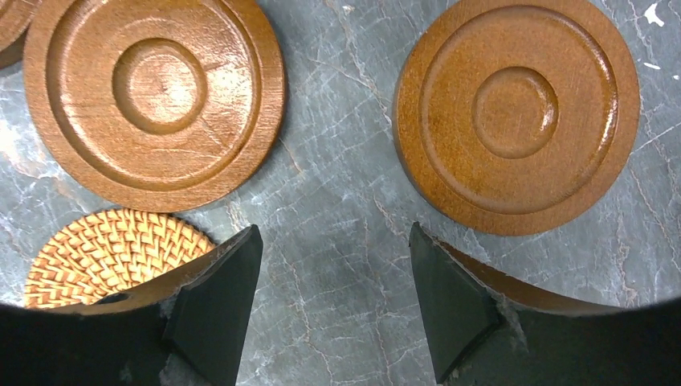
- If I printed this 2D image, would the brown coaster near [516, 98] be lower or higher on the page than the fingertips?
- higher
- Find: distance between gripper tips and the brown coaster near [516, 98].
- 10.2 centimeters
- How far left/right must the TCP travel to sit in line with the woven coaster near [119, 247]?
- 10.0 centimeters to the left
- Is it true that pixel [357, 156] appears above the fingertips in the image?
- yes
